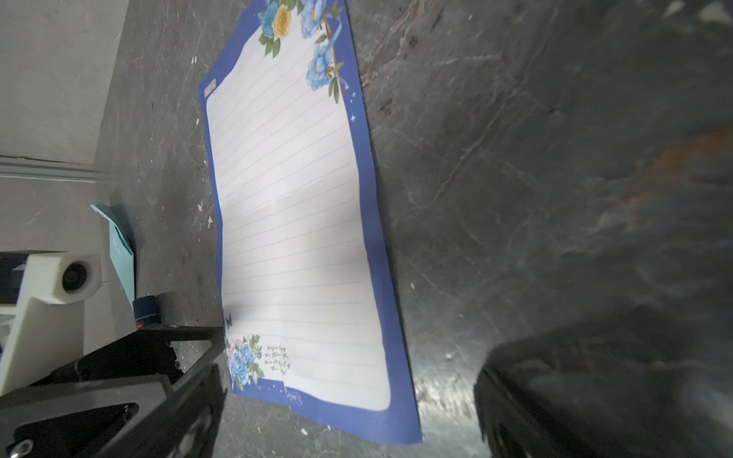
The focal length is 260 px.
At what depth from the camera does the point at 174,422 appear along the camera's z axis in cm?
6.9

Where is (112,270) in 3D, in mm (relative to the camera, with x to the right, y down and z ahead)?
(-544, 88, 586)

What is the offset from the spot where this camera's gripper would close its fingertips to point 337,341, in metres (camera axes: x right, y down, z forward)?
(-0.006, 0.009, 0.049)

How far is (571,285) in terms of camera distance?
0.08 m

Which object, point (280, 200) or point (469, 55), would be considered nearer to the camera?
point (469, 55)

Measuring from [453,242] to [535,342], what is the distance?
0.04 m

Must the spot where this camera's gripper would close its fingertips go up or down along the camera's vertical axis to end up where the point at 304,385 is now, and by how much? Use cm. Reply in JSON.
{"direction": "down", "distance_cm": 4.3}

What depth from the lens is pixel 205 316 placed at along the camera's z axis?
254mm

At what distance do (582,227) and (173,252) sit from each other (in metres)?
0.36

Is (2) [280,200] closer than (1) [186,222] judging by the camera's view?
Yes

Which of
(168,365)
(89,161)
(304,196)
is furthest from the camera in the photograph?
(89,161)

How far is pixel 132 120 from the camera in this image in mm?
391

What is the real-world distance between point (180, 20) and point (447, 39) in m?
0.29

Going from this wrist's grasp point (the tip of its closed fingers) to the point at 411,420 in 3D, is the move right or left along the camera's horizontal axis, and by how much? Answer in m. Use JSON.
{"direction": "right", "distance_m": 0.029}

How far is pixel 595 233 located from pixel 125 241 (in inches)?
23.05

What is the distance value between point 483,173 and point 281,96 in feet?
0.42

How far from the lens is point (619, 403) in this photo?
7.4 centimetres

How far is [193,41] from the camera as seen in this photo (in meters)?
0.24

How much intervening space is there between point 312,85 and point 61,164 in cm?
89.3

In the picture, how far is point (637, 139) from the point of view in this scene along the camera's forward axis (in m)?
0.07

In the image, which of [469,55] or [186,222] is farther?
[186,222]

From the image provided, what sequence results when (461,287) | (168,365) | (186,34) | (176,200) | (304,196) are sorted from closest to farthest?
(461,287) → (304,196) → (168,365) → (186,34) → (176,200)

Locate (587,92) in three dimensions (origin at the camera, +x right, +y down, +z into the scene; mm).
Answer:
(69, -37, 75)

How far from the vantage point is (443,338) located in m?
0.11

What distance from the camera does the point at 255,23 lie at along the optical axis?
175 mm

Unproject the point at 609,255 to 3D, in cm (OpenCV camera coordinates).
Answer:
(7.5, 0.7, 7.4)

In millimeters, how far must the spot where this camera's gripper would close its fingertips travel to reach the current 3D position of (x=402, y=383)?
39
